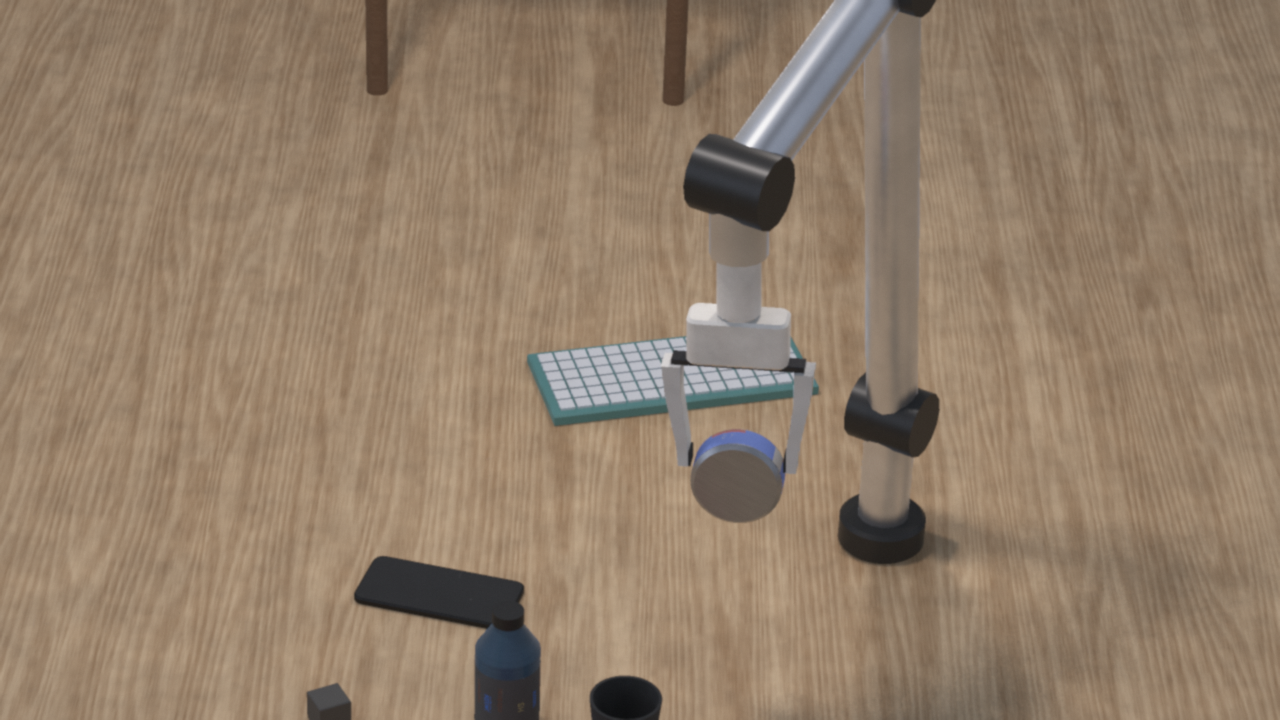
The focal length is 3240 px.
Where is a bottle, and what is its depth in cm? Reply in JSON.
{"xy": [507, 668], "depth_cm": 300.1}
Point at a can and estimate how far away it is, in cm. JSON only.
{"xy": [737, 476], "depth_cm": 295.4}
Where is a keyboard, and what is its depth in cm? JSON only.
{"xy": [639, 381], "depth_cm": 356.9}
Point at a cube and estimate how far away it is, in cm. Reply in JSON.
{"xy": [328, 704], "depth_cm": 305.5}
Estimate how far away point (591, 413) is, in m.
3.522
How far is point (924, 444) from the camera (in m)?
3.277
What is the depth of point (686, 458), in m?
2.963
